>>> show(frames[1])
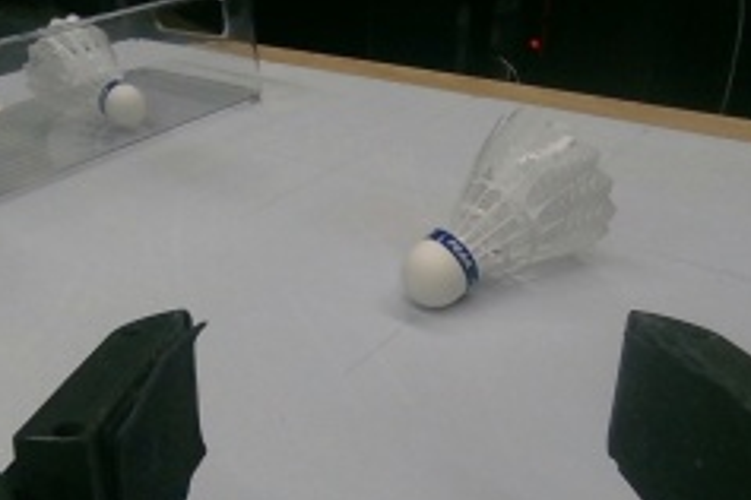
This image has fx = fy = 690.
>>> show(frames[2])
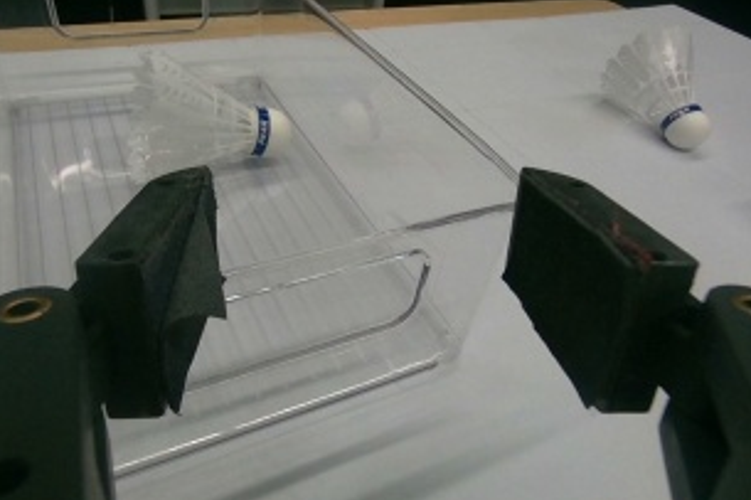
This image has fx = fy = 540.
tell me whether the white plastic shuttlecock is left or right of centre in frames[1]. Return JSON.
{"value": "left"}
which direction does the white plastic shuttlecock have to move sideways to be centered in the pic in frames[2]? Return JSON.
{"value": "left"}
